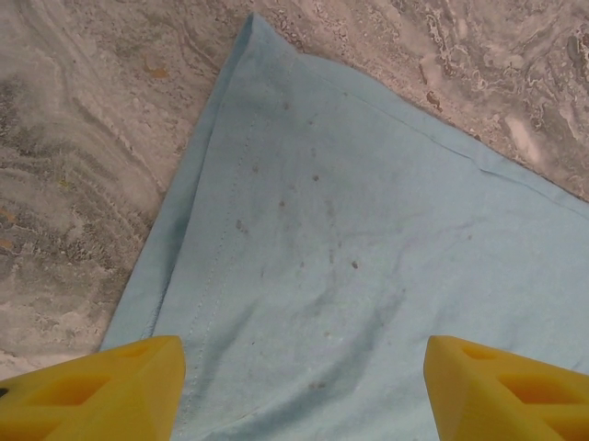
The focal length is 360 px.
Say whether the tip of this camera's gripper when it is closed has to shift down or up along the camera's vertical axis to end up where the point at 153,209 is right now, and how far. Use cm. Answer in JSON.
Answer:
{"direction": "up", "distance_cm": 4.0}

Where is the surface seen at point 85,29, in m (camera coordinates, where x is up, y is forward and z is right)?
(0.072, 0.134, -0.080)

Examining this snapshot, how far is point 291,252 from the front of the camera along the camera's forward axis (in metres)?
0.159

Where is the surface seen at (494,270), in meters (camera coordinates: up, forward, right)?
(-0.027, 0.196, 0.107)

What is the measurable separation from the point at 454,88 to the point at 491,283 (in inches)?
4.20

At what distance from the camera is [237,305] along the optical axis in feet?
0.498

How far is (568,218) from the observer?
215 millimetres

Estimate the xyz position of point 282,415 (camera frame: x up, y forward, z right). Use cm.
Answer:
(-8.6, 15.8, -0.7)

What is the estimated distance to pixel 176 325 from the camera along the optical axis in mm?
144

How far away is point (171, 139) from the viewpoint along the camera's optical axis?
0.144 m

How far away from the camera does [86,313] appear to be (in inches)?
5.28

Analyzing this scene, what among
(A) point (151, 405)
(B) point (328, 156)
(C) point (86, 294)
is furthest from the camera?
(B) point (328, 156)

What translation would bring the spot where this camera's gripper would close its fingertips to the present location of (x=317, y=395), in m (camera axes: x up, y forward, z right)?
(-0.044, 0.070, 0.007)

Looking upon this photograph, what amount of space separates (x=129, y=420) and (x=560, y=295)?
0.776ft

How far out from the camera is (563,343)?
0.697 feet

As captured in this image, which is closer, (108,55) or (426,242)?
(108,55)

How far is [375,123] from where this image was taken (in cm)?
17.3

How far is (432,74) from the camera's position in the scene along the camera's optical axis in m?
0.184

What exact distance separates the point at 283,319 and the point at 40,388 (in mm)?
102

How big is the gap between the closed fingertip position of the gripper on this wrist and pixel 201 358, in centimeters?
7.1

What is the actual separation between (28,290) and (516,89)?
253 millimetres

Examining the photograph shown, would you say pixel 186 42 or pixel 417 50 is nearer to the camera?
pixel 186 42

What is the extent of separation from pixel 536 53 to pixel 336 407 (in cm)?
22.3

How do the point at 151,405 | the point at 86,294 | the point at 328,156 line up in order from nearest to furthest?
the point at 151,405 < the point at 86,294 < the point at 328,156

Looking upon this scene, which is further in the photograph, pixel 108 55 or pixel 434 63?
pixel 434 63

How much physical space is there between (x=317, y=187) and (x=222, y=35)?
7.6cm

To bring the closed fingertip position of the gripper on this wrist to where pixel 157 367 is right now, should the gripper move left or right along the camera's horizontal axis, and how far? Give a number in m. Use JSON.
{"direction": "left", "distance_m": 0.032}
